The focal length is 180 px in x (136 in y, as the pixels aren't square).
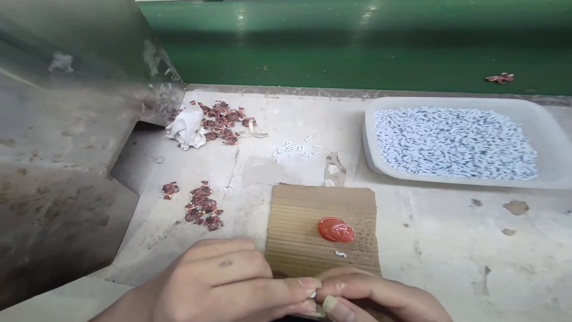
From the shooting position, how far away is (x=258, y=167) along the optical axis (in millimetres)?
292

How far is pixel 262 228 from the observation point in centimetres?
26.0

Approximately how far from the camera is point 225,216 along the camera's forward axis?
10.13 inches

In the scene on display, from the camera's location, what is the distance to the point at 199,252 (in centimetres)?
13.1

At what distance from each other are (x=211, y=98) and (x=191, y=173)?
0.191 m

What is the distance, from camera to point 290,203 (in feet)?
0.903

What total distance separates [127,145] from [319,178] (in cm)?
33.6

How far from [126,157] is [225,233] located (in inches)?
9.29

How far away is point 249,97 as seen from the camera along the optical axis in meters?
0.336

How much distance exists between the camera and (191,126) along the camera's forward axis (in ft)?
0.841

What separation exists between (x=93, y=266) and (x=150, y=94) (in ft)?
0.992

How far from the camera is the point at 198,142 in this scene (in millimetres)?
279

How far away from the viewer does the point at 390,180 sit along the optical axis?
1.040ft

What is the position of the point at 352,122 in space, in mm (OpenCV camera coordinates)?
(107, -85, 343)

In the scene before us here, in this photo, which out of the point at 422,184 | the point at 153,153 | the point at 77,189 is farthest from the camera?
the point at 422,184

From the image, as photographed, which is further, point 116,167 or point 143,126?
point 143,126

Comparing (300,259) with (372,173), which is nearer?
(300,259)

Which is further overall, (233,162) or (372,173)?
(372,173)

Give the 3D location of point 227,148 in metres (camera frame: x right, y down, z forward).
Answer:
(-0.096, -0.027, 0.295)

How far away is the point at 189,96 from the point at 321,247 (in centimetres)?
39.1

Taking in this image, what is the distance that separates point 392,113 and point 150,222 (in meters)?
0.414

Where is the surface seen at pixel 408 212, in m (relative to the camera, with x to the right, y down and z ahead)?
(0.159, 0.092, 0.302)

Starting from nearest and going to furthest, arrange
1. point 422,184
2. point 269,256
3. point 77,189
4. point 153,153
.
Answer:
point 77,189 < point 269,256 < point 153,153 < point 422,184
